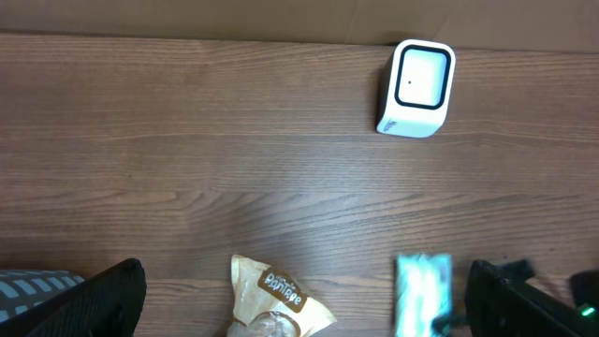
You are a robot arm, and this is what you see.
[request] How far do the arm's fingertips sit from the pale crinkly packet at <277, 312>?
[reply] approximately 32.2 cm
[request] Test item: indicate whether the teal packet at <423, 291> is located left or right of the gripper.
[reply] right
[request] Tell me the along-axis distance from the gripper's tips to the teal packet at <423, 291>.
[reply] approximately 24.7 cm
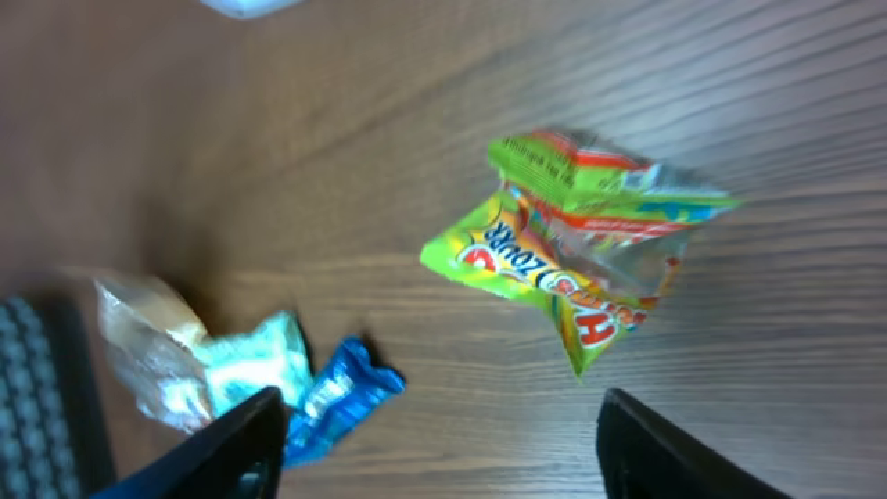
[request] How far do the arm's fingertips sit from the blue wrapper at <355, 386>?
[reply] approximately 27.0 cm
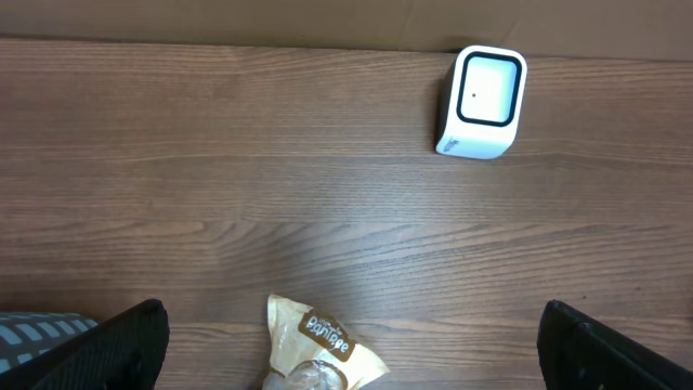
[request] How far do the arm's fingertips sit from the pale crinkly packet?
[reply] approximately 32.2 cm
